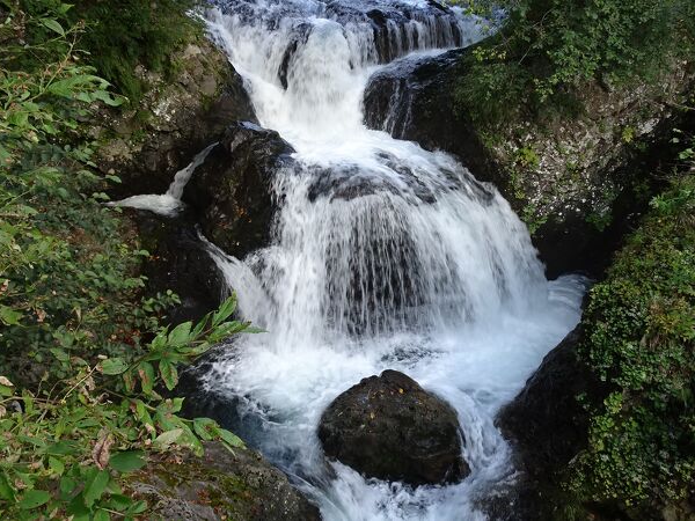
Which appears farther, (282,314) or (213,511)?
(282,314)

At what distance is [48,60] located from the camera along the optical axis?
565 cm

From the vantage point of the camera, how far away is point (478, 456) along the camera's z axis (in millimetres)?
5180

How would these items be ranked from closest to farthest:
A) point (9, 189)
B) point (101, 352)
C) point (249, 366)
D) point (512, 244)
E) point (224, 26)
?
1. point (9, 189)
2. point (101, 352)
3. point (249, 366)
4. point (512, 244)
5. point (224, 26)

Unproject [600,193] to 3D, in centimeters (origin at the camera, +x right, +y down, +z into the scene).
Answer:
(466, -123, 851)

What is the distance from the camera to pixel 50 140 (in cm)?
644

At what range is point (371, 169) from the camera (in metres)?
7.67

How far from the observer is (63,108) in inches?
124

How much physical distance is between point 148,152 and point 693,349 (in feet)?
24.9

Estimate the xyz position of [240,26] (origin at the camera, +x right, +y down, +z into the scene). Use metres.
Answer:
(-2.29, -5.03, 9.94)

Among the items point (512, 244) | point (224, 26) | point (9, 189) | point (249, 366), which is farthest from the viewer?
point (224, 26)

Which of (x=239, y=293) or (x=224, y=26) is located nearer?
(x=239, y=293)

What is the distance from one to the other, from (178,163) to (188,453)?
558 cm

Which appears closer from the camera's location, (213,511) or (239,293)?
(213,511)

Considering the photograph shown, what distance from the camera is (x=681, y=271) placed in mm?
4721

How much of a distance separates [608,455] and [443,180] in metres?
5.10

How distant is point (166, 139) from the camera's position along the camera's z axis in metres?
7.68

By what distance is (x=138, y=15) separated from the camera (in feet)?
22.4

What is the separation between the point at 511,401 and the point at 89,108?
22.9 feet

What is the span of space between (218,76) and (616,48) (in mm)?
6827

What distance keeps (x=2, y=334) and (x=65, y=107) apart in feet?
4.55

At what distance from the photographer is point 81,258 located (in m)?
3.93

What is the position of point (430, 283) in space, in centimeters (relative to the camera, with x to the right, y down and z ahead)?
(131, 36, 733)
